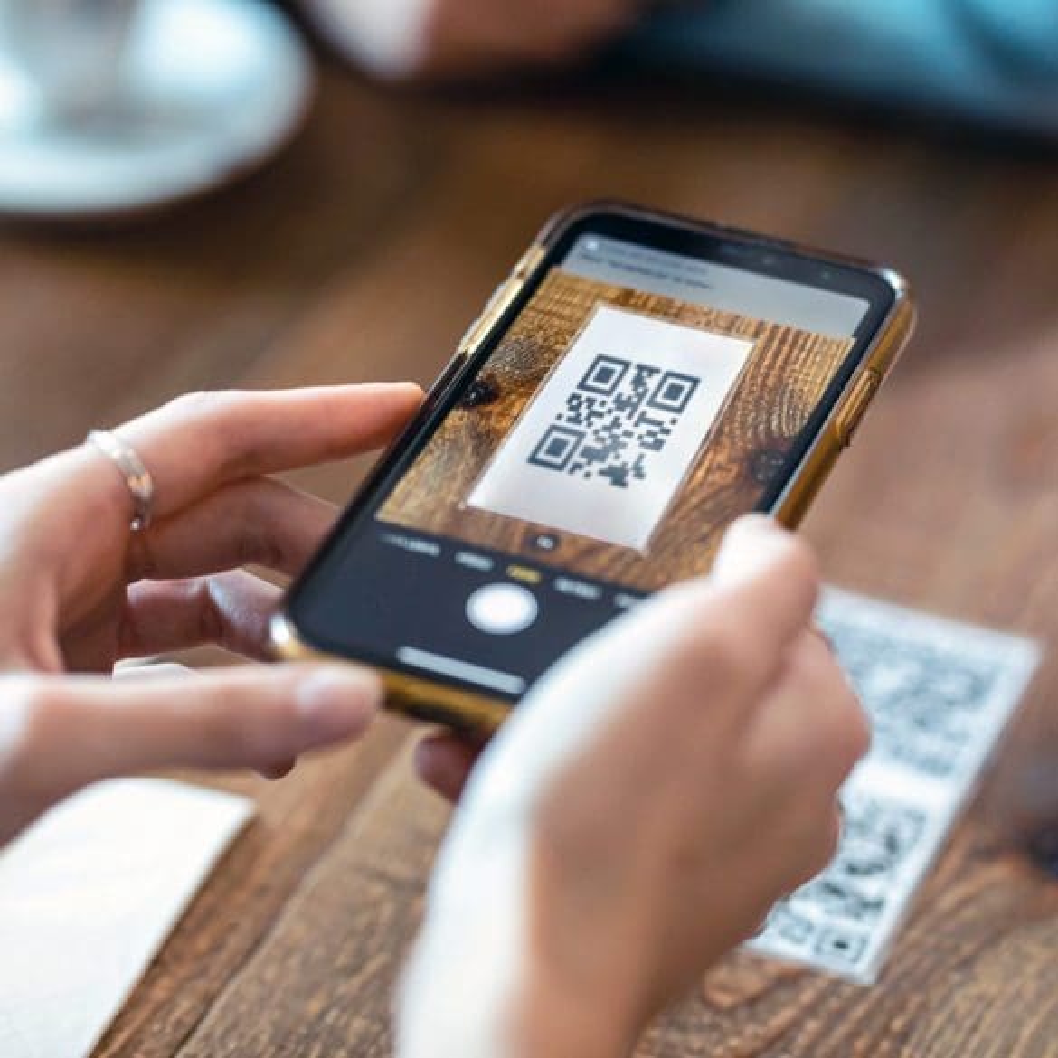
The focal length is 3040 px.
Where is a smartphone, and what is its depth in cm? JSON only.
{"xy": [594, 449], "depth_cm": 64.7}
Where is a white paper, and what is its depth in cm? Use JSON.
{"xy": [901, 774], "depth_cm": 72.3}
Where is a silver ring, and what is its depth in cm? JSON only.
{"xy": [129, 474], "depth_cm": 63.5}
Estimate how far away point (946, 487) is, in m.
0.830
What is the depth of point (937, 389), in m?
0.875
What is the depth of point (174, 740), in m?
0.549
